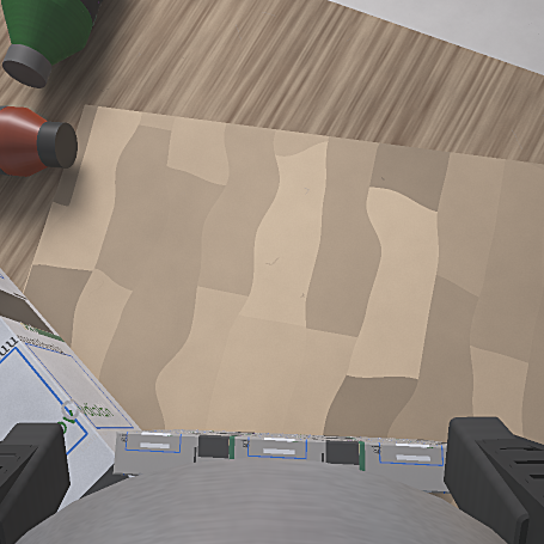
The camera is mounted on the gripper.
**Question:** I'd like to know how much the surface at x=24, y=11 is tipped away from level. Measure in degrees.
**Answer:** 32 degrees

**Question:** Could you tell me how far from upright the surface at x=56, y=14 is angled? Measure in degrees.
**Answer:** 32 degrees

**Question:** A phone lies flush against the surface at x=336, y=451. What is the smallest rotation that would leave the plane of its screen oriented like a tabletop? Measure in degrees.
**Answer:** 0 degrees

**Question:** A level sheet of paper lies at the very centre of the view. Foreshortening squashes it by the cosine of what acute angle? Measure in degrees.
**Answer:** 17 degrees

